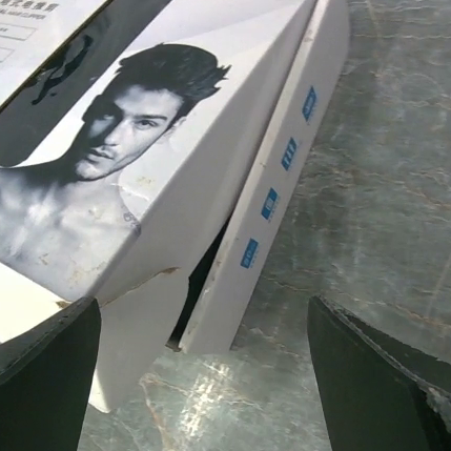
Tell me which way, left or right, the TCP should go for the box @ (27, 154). left
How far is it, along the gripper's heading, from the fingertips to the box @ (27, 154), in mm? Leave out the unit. 82
